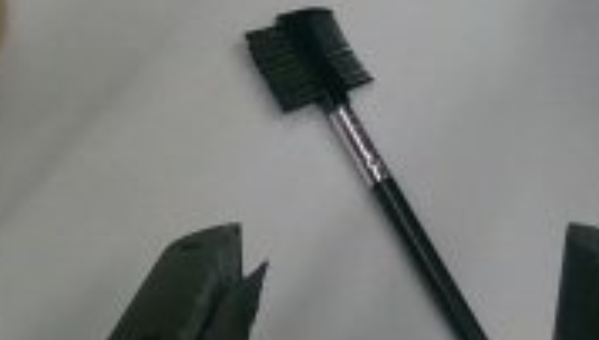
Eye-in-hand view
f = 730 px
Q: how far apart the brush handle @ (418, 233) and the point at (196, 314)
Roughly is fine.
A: approx. 10 cm
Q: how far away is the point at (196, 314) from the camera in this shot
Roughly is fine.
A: approx. 8 cm
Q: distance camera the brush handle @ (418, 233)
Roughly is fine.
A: approx. 17 cm
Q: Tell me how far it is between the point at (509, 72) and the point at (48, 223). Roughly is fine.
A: approx. 12 cm
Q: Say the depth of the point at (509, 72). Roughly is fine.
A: approx. 19 cm
